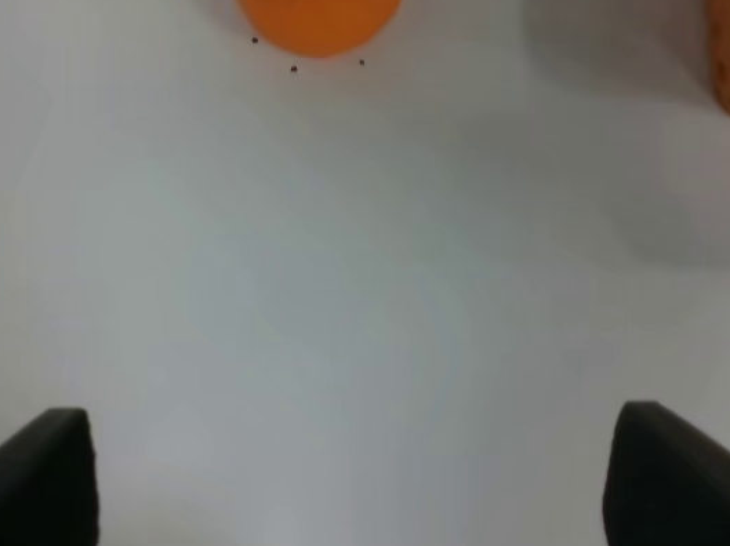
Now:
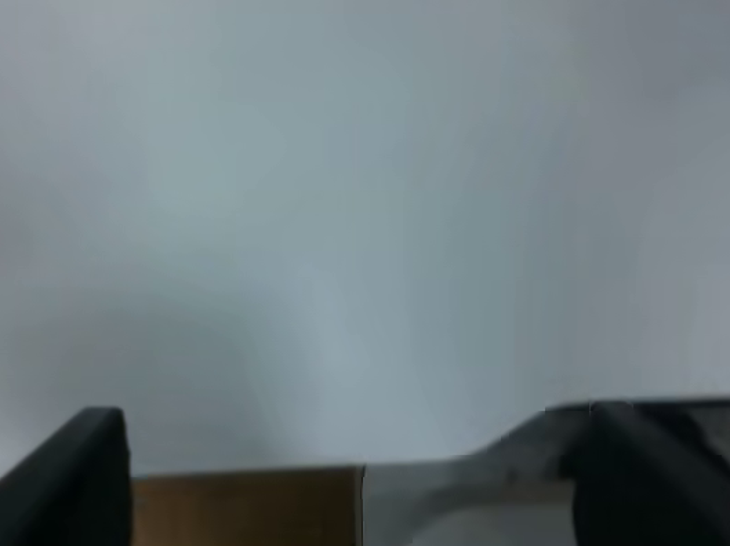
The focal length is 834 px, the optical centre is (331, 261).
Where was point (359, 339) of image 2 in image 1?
out of view
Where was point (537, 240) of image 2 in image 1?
[488, 472]
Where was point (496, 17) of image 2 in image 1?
[449, 279]
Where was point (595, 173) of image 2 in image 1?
[536, 413]
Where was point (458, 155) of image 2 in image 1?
[418, 392]
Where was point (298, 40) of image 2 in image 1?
[285, 289]
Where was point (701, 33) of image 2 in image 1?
[619, 301]
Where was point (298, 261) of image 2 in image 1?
[273, 482]
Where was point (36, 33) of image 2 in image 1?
[64, 275]
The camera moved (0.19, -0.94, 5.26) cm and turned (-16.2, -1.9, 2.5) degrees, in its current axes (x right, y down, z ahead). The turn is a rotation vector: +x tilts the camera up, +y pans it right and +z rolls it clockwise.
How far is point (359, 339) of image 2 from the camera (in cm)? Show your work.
Same point in image 1: out of view, so can't triangulate
Depth by eye ≈ 36.4 cm
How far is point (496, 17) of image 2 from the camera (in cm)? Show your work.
Same point in image 1: (449, 279)
Lens distortion: small
Without the rotation = (449, 279) rotated by (16.2, 1.9, -2.5) degrees = (478, 31)
Parallax in x = 478 - 496 = -18 px
Pixels from centre = 478 - 331 = 147 px
Depth = (focal length * move right - pixels from centre * move ahead) / parallax = (834 * 0.19 - 147 * 5.26) / (-18) = (158.46 - 773.22) / (-18) = -614.76 / (-18) = 34.2 cm
